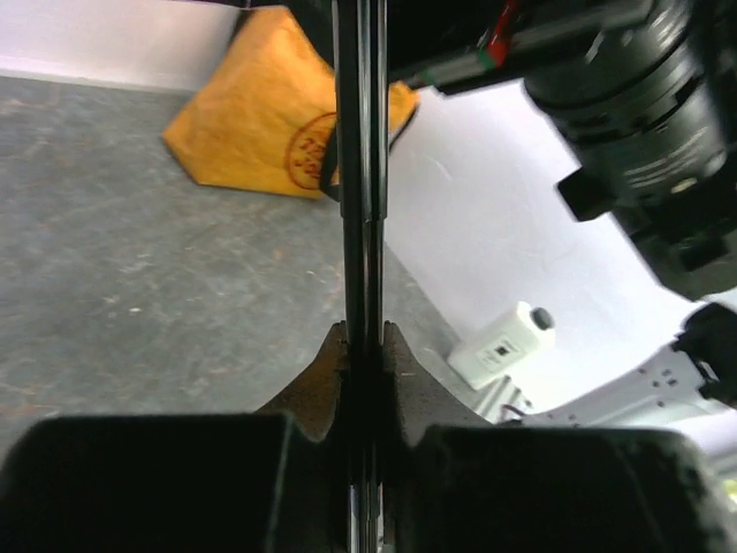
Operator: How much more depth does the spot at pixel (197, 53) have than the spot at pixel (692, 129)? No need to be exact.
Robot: Estimated 571 mm.
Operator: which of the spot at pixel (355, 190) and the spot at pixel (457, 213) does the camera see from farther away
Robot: The spot at pixel (457, 213) is further away.
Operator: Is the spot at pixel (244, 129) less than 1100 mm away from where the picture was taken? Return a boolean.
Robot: True
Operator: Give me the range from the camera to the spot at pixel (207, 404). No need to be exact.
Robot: The depth is 463 mm.
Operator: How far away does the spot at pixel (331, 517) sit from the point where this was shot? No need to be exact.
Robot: It's 62 mm away.
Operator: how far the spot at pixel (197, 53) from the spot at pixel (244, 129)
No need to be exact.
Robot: Roughly 230 mm in a straight line.
